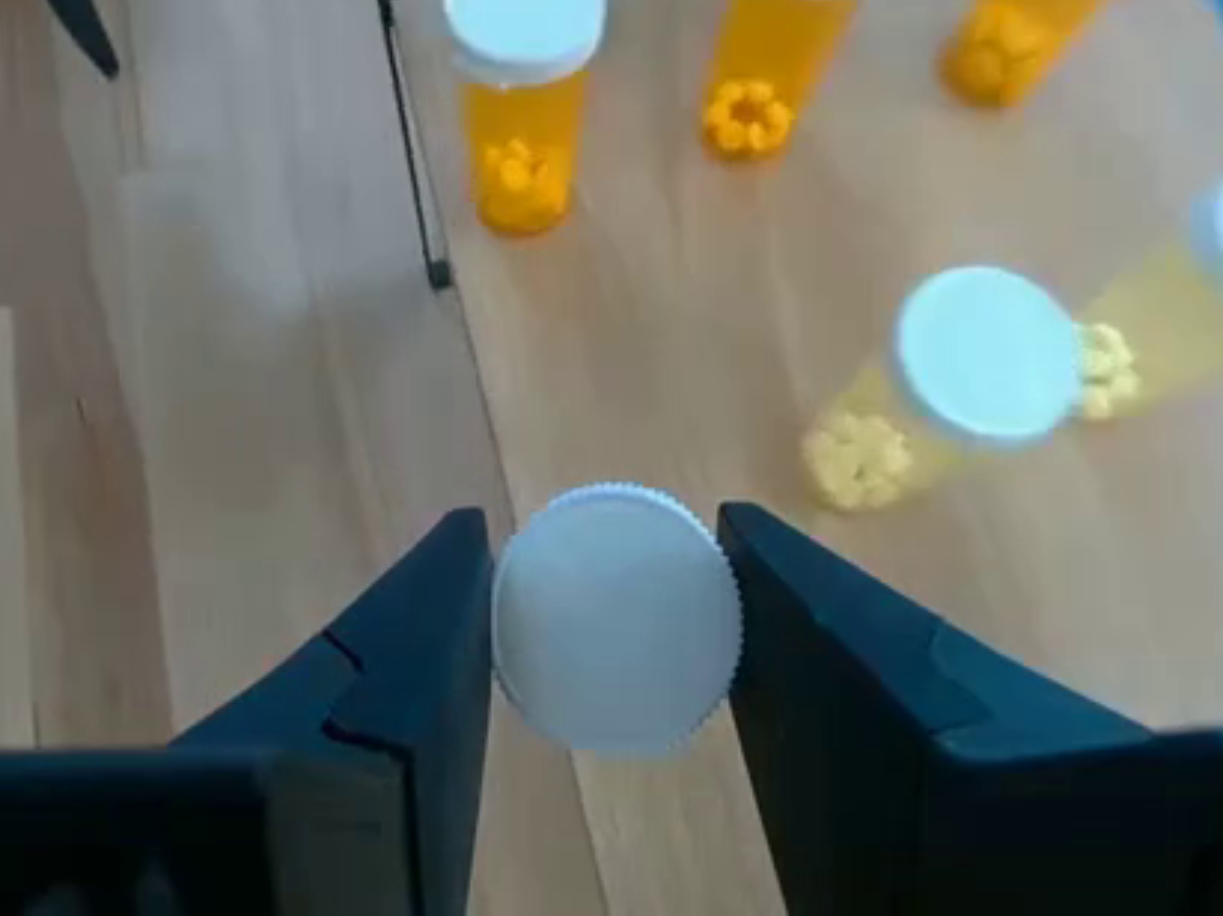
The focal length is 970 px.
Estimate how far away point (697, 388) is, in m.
0.198
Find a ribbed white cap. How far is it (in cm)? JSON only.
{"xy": [986, 352], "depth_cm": 13.5}
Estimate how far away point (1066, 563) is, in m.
0.185
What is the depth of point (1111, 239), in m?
0.209
